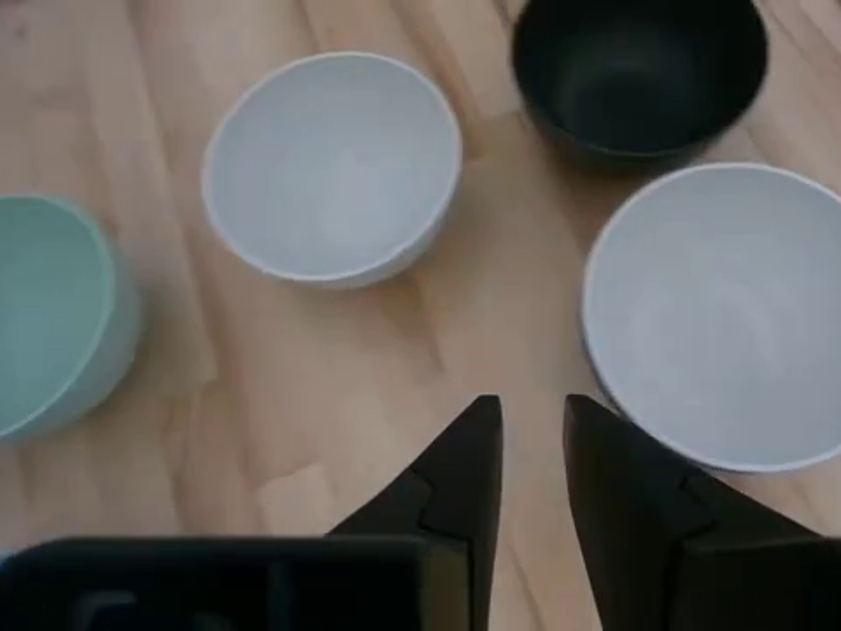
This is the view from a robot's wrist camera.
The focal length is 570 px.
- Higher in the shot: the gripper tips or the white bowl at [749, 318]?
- The white bowl at [749, 318].
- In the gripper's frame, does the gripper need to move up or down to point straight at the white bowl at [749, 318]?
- Down.
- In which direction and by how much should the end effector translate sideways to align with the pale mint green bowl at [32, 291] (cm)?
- 31.0 cm to the left.
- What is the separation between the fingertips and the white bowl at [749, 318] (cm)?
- Roughly 24.8 cm.
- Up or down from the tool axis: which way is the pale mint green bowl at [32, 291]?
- Down.
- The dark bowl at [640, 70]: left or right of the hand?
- Right.
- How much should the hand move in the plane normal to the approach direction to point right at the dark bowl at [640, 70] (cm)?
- 9.4 cm to the right, 8.0 cm up.
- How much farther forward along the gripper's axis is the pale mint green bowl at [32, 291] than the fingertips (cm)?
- Roughly 25.7 cm.
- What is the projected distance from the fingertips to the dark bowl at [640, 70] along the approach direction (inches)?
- Roughly 12.9 in.
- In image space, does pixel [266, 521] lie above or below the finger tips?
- Below.
